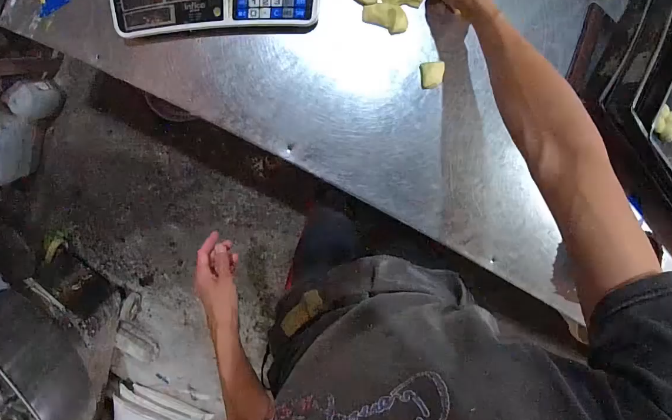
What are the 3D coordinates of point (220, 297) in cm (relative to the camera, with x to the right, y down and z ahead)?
(-17.2, 12.2, 49.8)

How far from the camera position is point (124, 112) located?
142.4 centimetres

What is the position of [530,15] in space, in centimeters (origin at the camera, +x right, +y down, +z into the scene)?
(31.7, -35.3, 49.8)

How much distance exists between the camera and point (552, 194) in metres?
0.268

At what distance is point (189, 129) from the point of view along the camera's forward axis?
1.428 metres

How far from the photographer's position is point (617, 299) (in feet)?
0.583

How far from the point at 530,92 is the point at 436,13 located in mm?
282

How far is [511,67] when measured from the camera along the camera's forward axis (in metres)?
0.325

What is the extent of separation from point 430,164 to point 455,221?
108mm

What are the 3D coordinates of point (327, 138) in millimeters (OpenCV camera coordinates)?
(-15, -111, 555)

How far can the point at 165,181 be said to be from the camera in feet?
4.798

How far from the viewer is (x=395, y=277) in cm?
48.4

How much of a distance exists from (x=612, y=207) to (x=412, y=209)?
14.92 inches

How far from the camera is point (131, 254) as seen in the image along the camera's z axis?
1.496 meters

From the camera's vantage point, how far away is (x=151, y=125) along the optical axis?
1.428m

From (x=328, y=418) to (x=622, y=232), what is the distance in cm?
25.7
